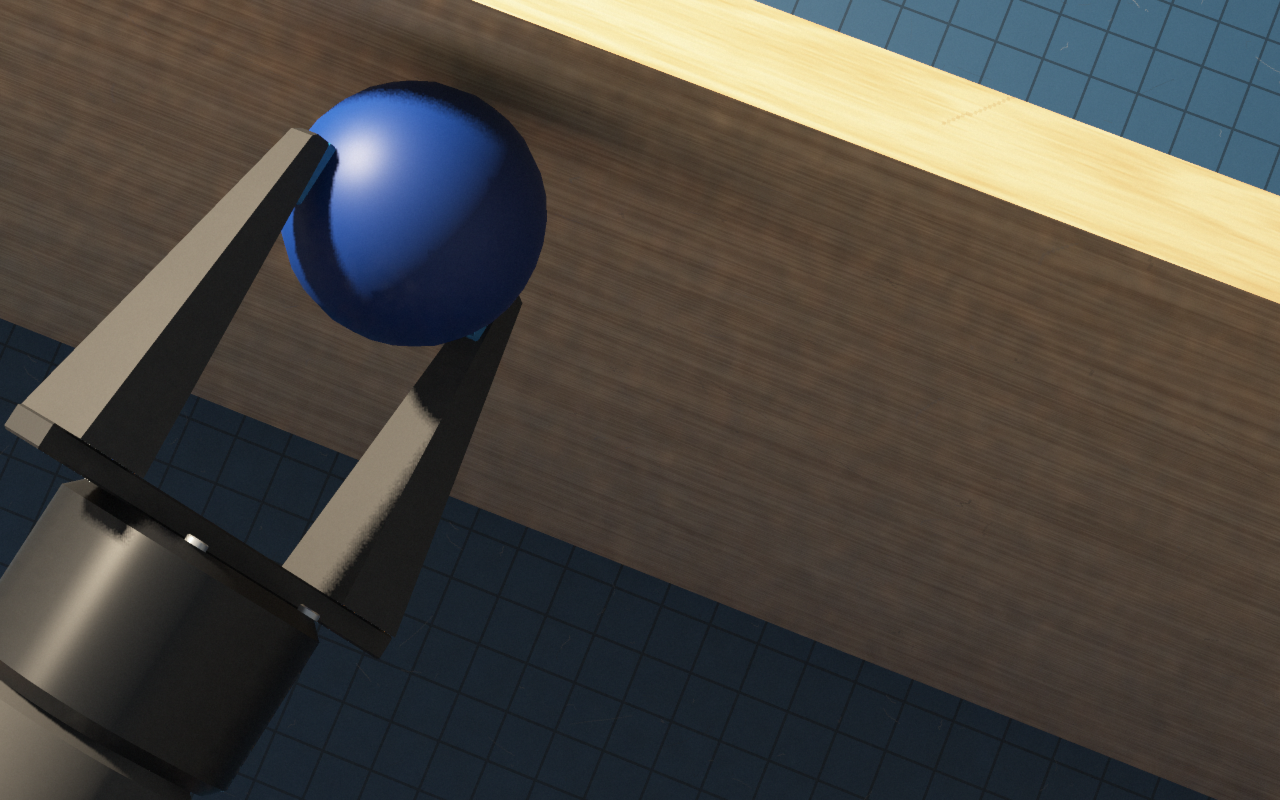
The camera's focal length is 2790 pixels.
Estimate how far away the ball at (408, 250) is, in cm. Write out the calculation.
Actual size ≈ 5.5 cm
Endpoints: (383, 342), (453, 88)
Apparent size = √((453 - 383)² + (342 - 88)²) = 263 px
Depth = focal length · actual size / apparent size = 2790 · 5.5 / 263 = 58.3 cm
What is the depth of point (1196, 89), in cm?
140.2
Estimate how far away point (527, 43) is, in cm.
56.2
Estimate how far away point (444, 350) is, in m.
0.617
